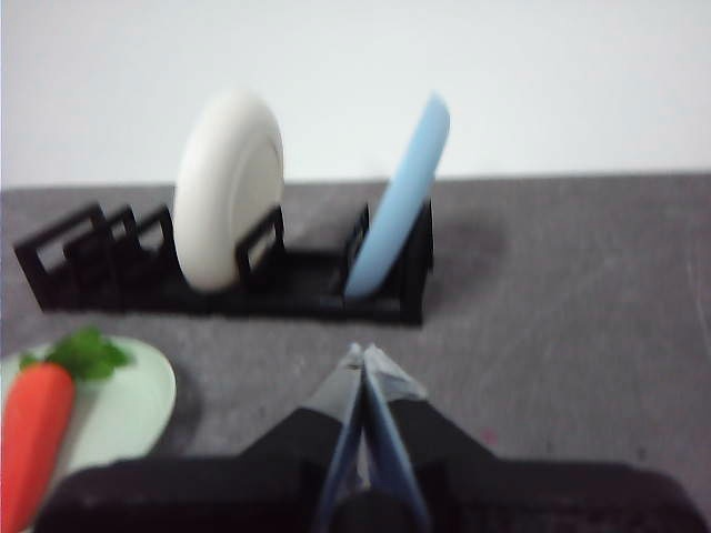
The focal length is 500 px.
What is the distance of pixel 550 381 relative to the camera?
364 mm

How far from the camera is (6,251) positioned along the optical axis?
26.84 inches

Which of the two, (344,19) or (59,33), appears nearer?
(344,19)

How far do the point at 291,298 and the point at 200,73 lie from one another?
474mm

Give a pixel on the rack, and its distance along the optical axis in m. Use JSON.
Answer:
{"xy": [228, 301], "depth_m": 0.476}

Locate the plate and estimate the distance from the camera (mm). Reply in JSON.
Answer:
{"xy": [123, 405], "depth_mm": 384}

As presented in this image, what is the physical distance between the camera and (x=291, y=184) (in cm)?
81.7

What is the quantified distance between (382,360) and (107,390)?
35.8 centimetres

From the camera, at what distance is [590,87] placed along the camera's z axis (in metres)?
0.674

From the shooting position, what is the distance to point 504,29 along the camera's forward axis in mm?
662

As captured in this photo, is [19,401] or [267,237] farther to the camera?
[267,237]

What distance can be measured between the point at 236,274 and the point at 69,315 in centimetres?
19.0

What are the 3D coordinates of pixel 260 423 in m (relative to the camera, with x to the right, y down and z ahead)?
(-0.074, 0.113, 0.357)

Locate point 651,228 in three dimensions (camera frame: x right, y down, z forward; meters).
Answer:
(0.317, -0.041, 0.557)

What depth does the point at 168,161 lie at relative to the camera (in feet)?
2.796

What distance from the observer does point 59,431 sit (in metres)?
0.346

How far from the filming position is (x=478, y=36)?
0.672 m

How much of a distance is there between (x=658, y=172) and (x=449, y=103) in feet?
1.002

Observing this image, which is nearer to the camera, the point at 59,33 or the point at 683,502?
the point at 683,502
